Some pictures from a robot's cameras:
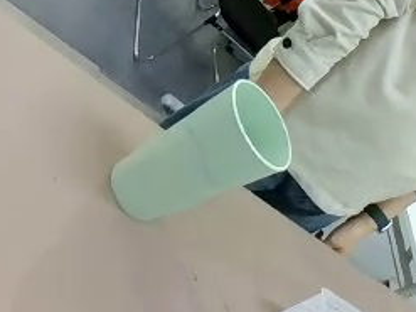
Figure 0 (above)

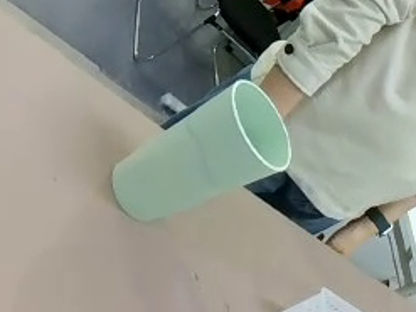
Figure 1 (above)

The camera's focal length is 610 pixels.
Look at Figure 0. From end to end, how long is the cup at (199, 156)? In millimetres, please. about 173 mm
